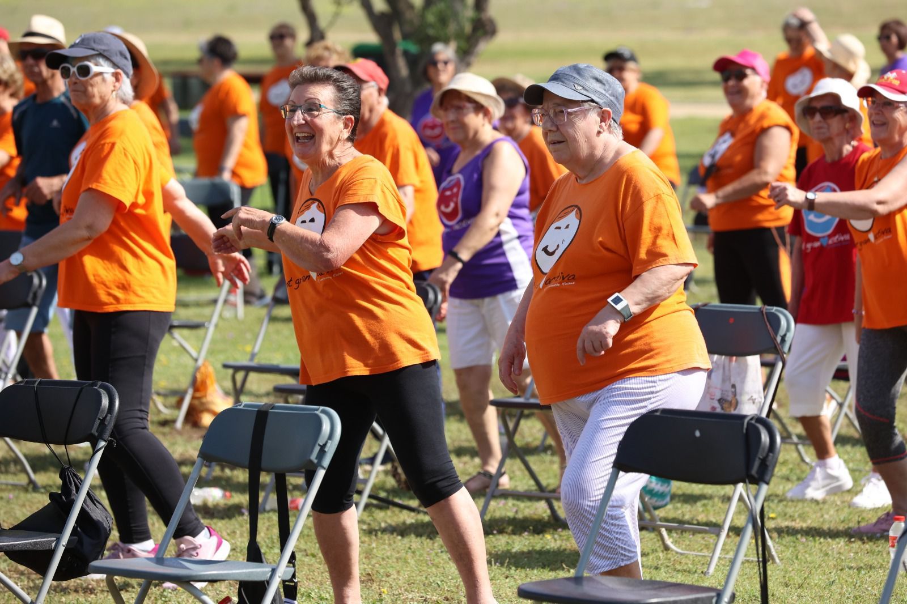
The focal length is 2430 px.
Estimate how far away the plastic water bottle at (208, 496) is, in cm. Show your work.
Edge pixels: (190, 496), (231, 496)
Actual size ≈ 20.4 cm
Size in the image = 231 − 190 = 41 px
Distance from the camera = focal length × actual size ÷ size in the image = 2430 × 20.4 ÷ 41 = 1209.1 cm
